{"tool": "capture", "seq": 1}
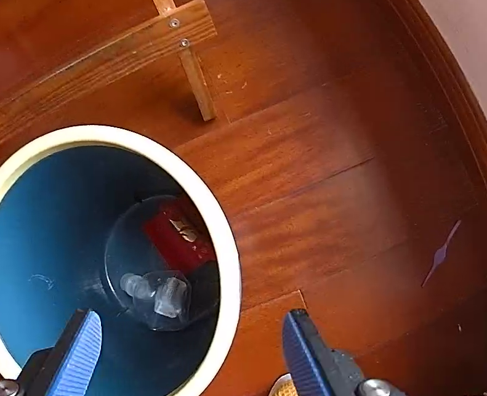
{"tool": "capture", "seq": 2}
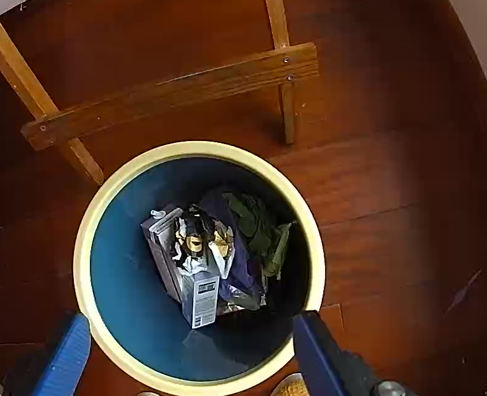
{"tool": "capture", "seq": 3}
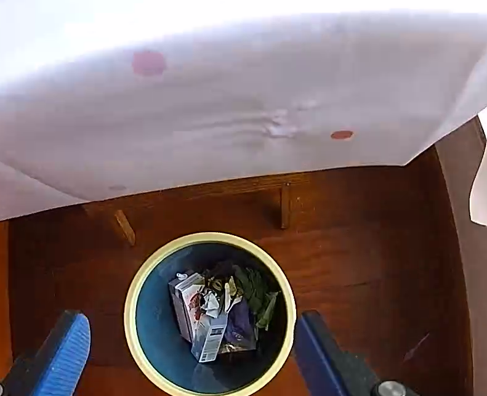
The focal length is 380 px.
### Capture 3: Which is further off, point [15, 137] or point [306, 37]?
point [15, 137]

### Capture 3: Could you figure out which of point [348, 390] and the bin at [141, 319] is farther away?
bin at [141, 319]

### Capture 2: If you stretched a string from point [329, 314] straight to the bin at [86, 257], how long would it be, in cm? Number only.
42.9

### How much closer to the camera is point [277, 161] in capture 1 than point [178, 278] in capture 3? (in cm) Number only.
10.6

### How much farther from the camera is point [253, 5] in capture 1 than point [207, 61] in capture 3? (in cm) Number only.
44.0

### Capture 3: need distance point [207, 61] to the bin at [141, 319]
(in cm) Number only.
50.3

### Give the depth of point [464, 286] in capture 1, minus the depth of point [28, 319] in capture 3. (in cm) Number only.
-29.6

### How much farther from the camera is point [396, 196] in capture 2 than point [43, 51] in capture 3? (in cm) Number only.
48.7

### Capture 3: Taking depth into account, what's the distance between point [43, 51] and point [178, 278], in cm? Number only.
56.0

